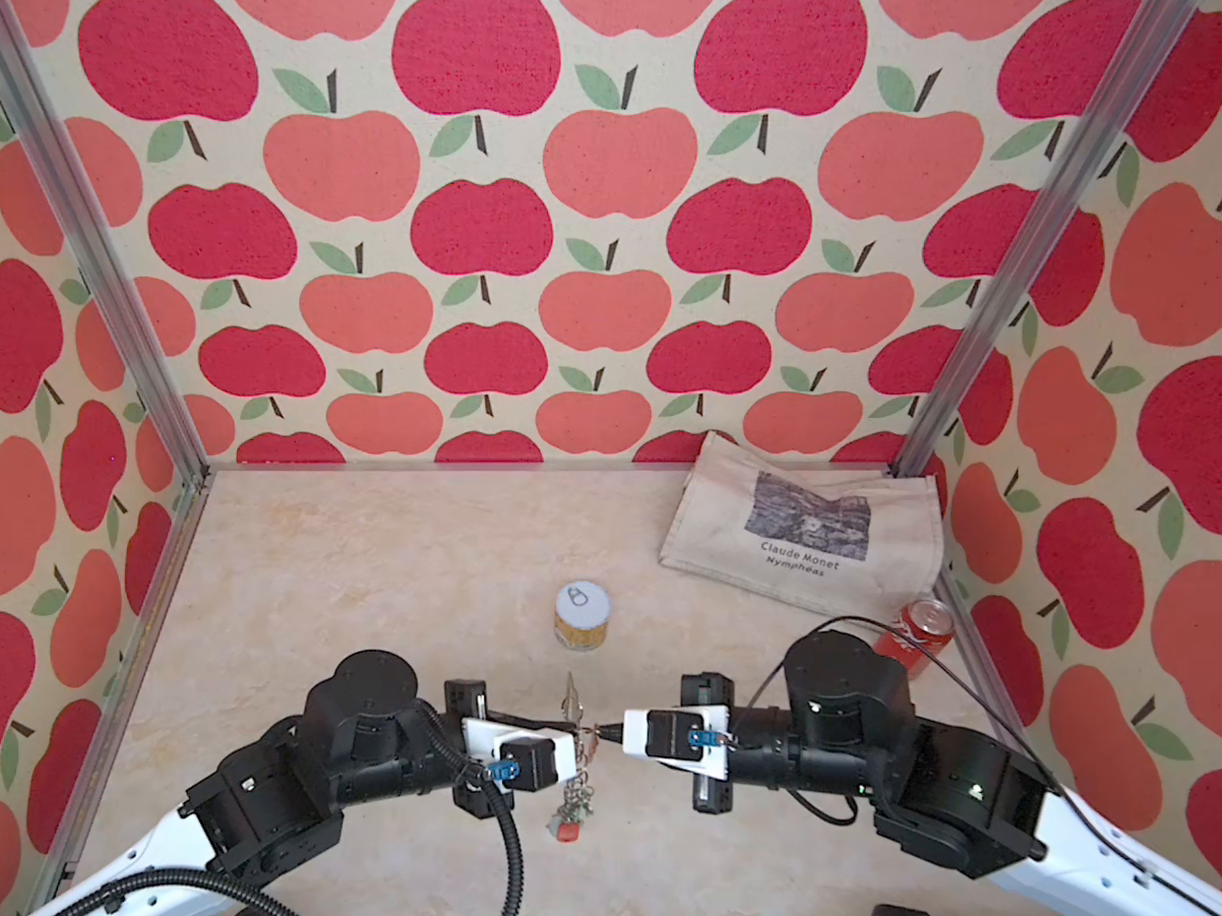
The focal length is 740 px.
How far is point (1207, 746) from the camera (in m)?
0.72
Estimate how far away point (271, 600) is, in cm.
107.9
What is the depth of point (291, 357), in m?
1.12
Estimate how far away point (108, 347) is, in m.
1.07
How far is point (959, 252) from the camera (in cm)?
99.1
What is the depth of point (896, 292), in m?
1.03
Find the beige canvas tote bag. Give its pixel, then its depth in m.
(851, 546), 1.021 m
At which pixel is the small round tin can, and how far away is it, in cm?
(583, 611), 99.4 cm
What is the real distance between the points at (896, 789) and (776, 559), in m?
0.57
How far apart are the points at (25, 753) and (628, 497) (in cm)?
88.5
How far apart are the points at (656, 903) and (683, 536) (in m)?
0.49
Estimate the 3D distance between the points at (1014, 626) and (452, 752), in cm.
83.8
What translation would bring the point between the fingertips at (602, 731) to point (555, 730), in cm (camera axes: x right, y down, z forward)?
-4.4, -2.3, -8.5
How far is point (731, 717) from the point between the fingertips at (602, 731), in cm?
11.3
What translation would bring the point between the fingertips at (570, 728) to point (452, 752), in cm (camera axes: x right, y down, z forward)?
-9.4, -0.1, -7.3
